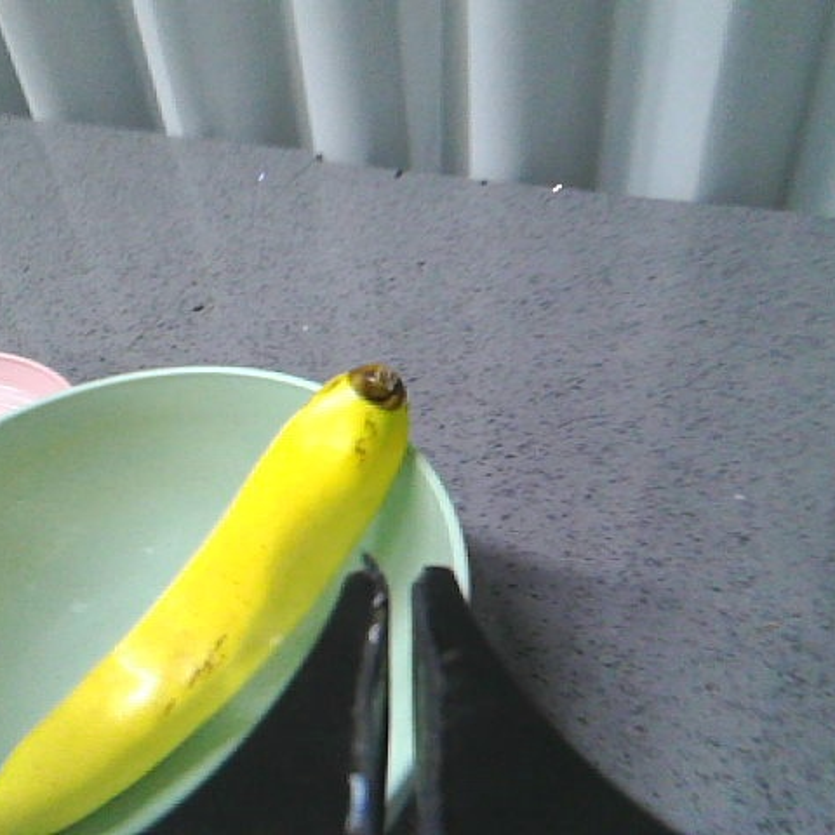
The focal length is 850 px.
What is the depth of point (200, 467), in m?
0.315
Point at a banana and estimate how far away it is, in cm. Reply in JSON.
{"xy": [284, 538], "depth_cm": 25.7}
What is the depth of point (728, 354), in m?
0.435
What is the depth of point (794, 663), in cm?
30.4
